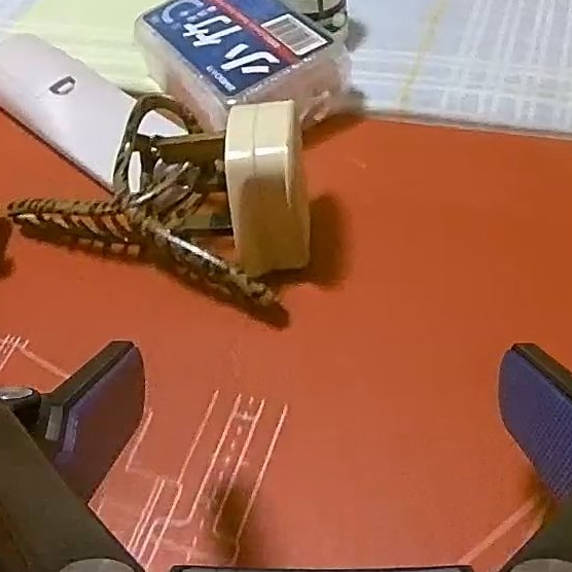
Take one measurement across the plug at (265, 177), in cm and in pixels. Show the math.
Real size ≈ 5.1 cm
Edges: (257, 105), (276, 271)
Apparent size = √((276 − 257)² + (271 − 105)²) = 167 px
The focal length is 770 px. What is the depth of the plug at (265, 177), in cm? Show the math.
Depth = focal length × real size / apparent size = 770 × 5.1 / 167 = 23.5 cm
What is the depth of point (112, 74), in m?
0.336
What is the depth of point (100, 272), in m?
0.253
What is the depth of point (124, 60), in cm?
34.5
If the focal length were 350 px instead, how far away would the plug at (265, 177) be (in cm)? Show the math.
Depth = focal length × real size / apparent size = 350 × 5.1 / 167 = 10.7 cm
